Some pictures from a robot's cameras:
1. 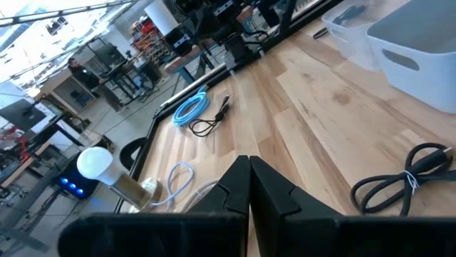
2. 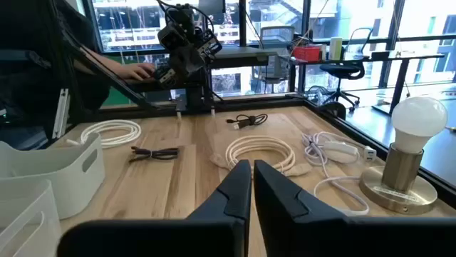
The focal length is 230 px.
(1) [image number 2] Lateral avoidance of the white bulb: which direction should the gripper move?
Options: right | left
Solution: left
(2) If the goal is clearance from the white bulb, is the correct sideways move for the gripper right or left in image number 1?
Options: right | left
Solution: right
